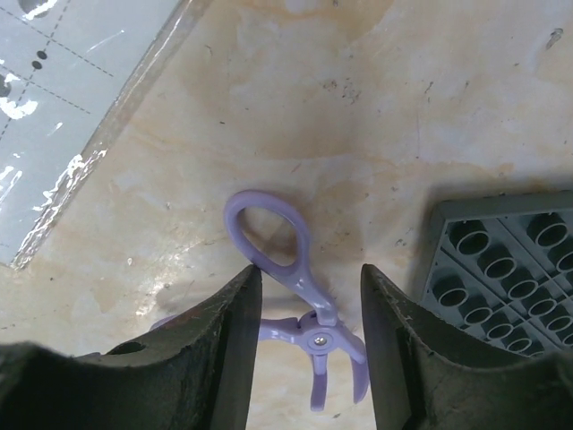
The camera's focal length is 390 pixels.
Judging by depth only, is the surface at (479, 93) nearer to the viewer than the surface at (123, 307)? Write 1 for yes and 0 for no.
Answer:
1
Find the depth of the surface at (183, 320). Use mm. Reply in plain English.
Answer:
The distance from the camera to the surface at (183, 320) is 91 millimetres.
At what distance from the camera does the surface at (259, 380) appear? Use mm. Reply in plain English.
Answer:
The surface at (259, 380) has a depth from the camera of 209 millimetres.
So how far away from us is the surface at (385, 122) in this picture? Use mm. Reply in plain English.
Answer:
Along the camera's viewing axis, the surface at (385, 122) is 116 millimetres out.
